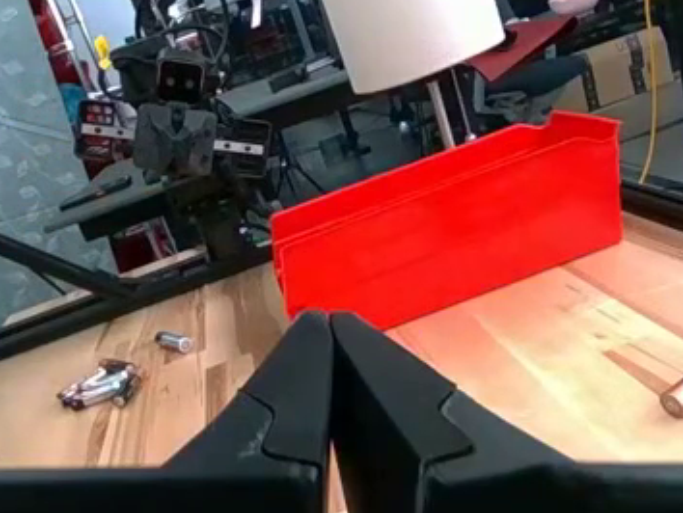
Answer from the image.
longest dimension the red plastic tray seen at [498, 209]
28.0 centimeters
